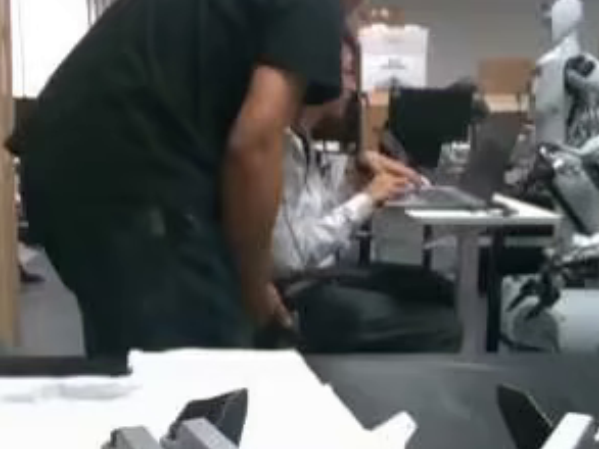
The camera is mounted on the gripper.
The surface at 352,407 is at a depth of 17.5 inches.
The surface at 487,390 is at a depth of 18.1 inches.
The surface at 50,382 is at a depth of 18.2 inches.
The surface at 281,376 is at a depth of 18.9 inches.
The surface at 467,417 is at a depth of 17.0 inches.
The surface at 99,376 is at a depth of 19.1 inches.
